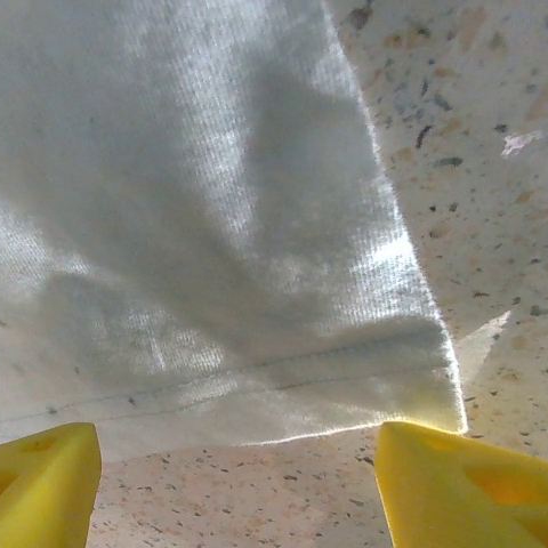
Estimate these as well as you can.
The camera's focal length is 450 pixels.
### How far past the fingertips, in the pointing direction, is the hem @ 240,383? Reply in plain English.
Along the gripper's pointing direction, the hem @ 240,383 lies ahead of the fingertips by 0.9 centimetres.

